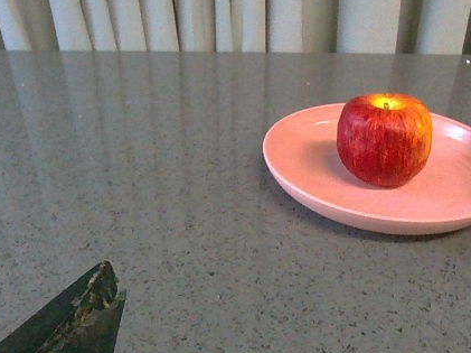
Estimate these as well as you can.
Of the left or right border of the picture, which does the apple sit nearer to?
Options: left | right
right

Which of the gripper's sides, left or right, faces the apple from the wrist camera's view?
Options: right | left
right

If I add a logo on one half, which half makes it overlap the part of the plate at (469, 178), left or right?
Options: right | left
right

